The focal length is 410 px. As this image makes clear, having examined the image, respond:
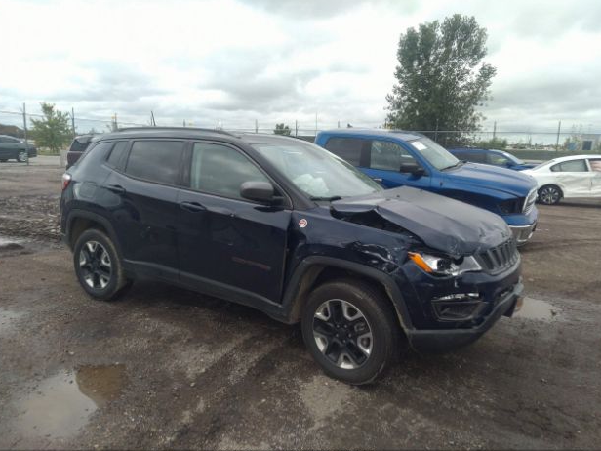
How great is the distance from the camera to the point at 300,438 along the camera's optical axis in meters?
2.48

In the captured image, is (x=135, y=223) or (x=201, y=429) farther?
(x=135, y=223)

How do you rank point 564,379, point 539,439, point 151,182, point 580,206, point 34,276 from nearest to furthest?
point 539,439 → point 564,379 → point 151,182 → point 34,276 → point 580,206

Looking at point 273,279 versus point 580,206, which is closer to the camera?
point 273,279

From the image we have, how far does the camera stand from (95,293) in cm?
438

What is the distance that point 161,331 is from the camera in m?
3.78

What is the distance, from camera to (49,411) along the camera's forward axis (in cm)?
268

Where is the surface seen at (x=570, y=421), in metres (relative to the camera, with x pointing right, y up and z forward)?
(1.75, -1.27, 2.67)

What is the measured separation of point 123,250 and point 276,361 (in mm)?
1951

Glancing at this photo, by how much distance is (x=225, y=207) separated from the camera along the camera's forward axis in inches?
134

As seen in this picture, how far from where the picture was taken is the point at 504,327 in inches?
157

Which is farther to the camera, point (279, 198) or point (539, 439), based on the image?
point (279, 198)

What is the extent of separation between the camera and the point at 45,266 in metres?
5.50

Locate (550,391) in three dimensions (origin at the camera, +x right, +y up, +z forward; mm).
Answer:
(1817, -1208, 2987)

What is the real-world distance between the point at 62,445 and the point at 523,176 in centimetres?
706

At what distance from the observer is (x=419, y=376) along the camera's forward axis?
3158 millimetres

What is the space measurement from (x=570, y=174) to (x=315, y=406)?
12.3 meters

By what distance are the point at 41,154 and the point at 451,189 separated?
120 ft

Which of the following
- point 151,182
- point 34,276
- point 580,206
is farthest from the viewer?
point 580,206

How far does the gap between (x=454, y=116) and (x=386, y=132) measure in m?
20.5

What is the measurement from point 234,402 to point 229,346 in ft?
2.55

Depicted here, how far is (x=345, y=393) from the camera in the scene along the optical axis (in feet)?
9.57

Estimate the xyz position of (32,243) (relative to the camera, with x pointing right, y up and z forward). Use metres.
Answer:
(-4.33, -0.29, 6.62)
